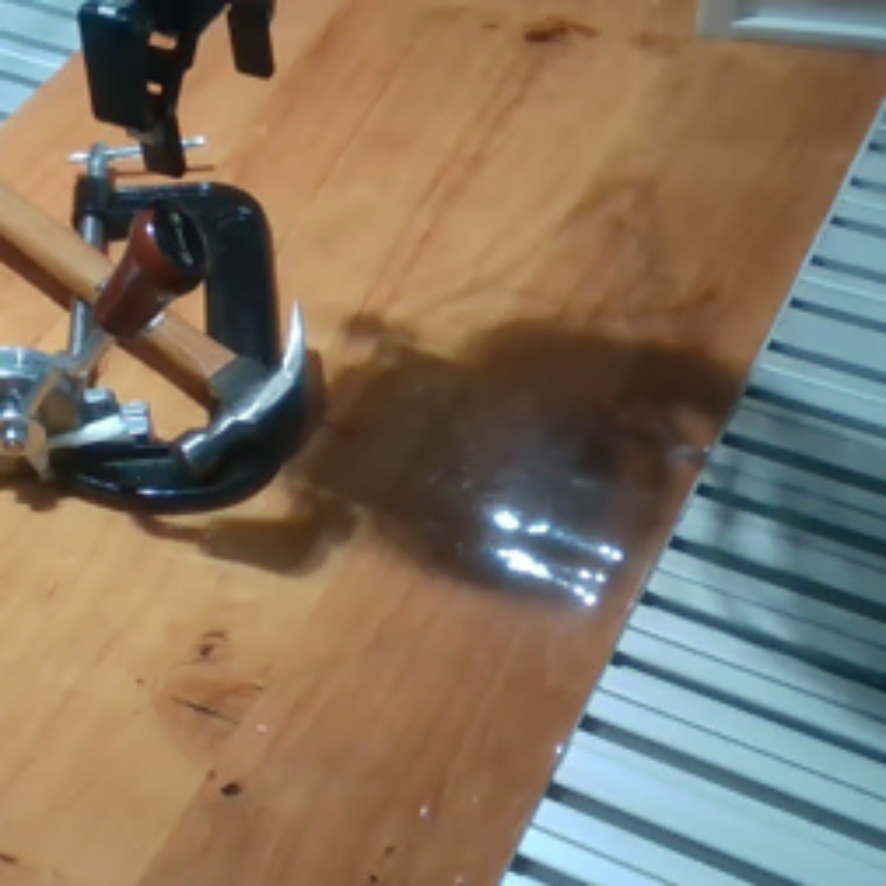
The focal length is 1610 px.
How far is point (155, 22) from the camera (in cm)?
75.9
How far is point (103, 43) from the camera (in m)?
0.74
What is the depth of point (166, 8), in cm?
75.5
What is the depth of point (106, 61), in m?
0.75
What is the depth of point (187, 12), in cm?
76.4
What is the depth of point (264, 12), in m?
0.83
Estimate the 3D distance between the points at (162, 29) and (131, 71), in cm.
3.7
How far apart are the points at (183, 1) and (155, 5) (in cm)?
2.0
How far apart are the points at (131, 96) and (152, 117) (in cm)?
2.1
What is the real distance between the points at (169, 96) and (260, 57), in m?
0.10
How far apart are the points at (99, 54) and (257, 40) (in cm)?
12.5
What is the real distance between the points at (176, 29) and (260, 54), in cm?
9.1
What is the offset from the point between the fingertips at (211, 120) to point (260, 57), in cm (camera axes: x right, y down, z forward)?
2.5, -3.6, 1.1
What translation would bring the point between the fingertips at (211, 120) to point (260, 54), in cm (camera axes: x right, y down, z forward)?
2.5, -3.7, 1.0
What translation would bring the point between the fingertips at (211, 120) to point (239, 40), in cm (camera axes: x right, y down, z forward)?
1.4, -4.5, 1.0
